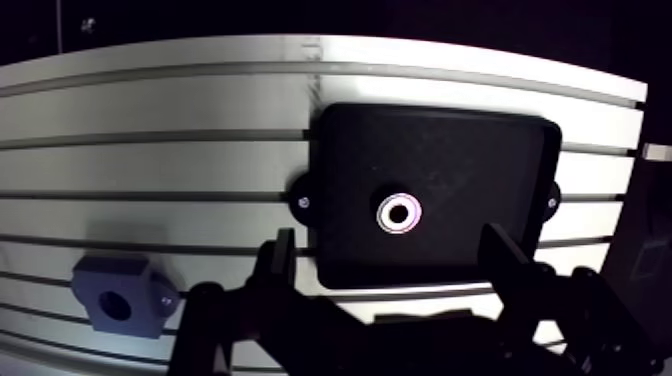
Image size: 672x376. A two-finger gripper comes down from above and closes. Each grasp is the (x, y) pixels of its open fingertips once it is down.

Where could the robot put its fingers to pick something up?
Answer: [[399, 239], [402, 172]]

